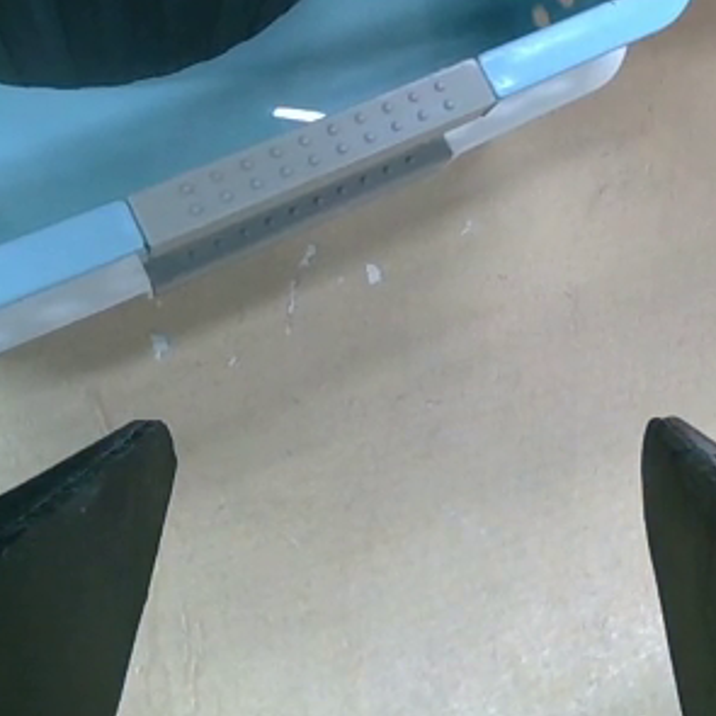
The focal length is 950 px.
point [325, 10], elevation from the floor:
33mm
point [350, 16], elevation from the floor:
33mm
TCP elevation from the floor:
154mm
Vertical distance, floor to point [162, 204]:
119mm
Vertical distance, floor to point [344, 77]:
32mm
